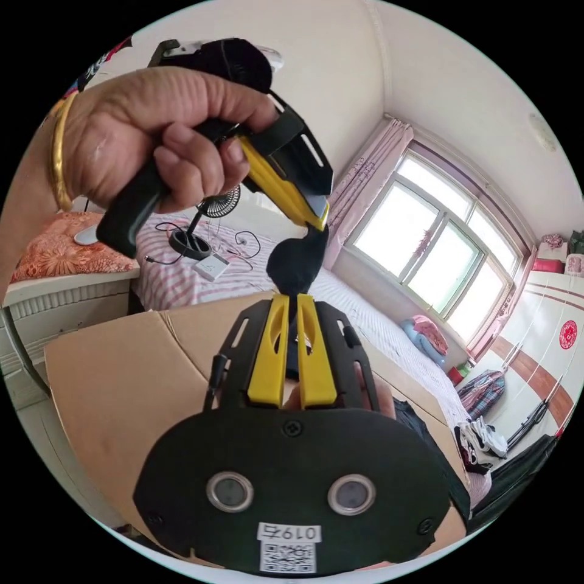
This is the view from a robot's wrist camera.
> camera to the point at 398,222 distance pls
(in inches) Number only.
107.4
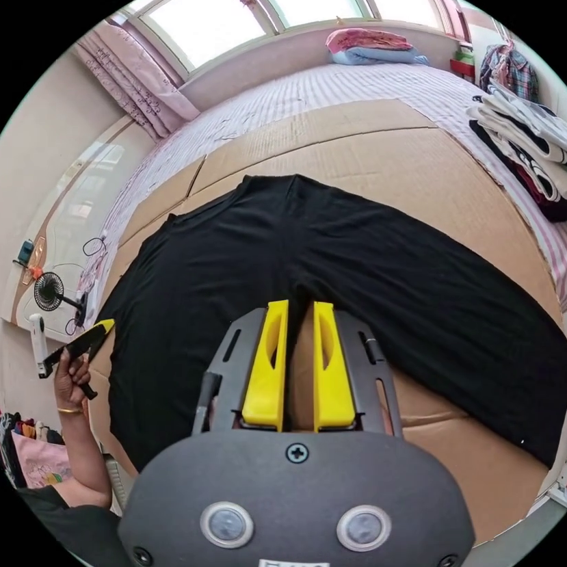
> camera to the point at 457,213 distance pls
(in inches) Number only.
9.0
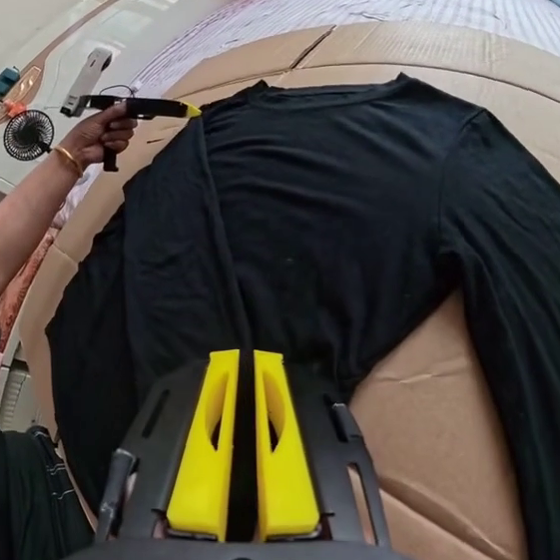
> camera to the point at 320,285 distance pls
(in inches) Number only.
10.9
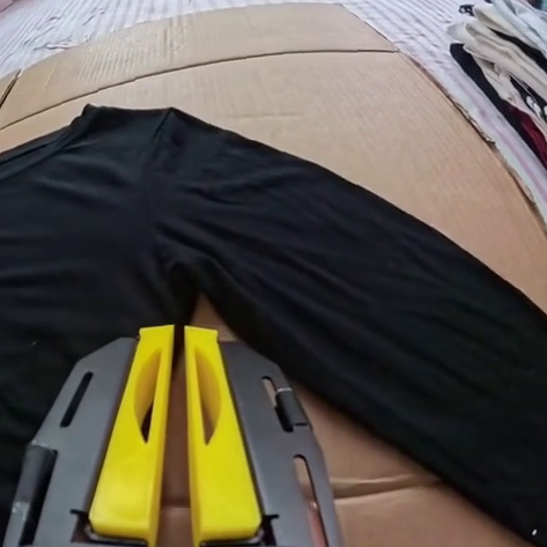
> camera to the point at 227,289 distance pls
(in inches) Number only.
10.6
